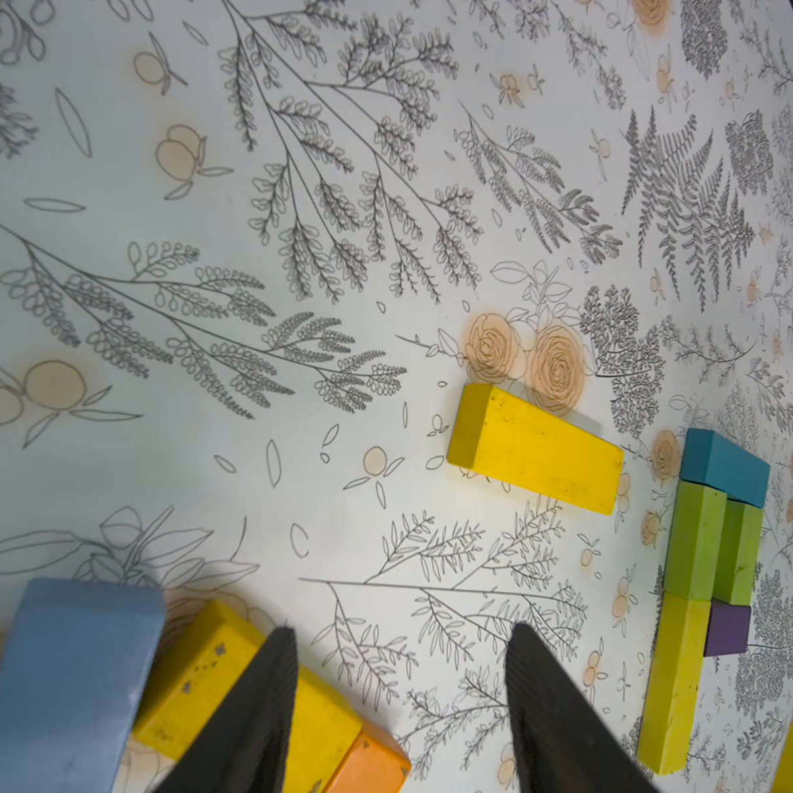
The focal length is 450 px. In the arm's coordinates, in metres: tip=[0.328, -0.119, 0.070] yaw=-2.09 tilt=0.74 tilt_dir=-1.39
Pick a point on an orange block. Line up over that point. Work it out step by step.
Orange block: pixel (369, 765)
Where the gripper would land: (299, 565)
Offset right in the image: about 0.017 m
Offset up in the image: about -0.058 m
Image right, in the arm's axes = (cos(yaw), sin(yaw)) = (cos(-2.09), sin(-2.09)) = (-0.496, -0.868)
Image up, in the arm's axes = (-sin(yaw), cos(yaw)) = (0.868, -0.496)
Move = offset right * image right + offset up * image up = 0.017 * (-0.496, -0.868) + (-0.058) * (0.868, -0.496) = (-0.059, 0.014) m
Target = tip + move = (0.328, -0.119) + (-0.059, 0.014) = (0.269, -0.105) m
Distance to move = sqrt((-0.059)^2 + 0.014^2) = 0.061 m
Lined up to begin with (within 0.02 m)? 0.061 >= 0.02, so no
